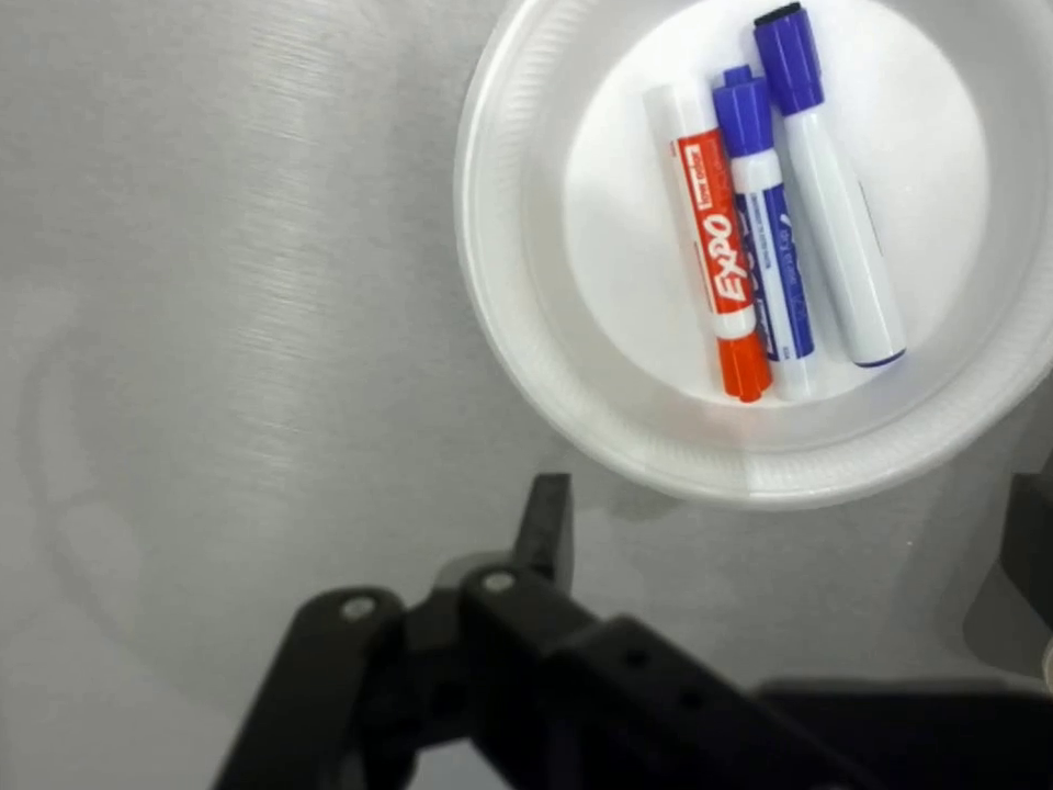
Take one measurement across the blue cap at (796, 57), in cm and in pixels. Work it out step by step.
Physical span ≈ 1.7 cm
Edges: (764, 67), (816, 52)
Apparent span = √((816 - 764)² + (67 - 52)²) = 54 px
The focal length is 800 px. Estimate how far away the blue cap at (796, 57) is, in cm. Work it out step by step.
Distance from the camera = focal length × physical span / apparent span = 800 × 1.7 / 54 = 25.2 cm
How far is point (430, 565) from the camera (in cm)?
36.8
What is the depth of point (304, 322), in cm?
32.3
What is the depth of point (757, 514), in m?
0.35
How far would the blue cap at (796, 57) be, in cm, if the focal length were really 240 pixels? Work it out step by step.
Distance from the camera = focal length × physical span / apparent span = 240 × 1.7 / 54 = 7.6 cm
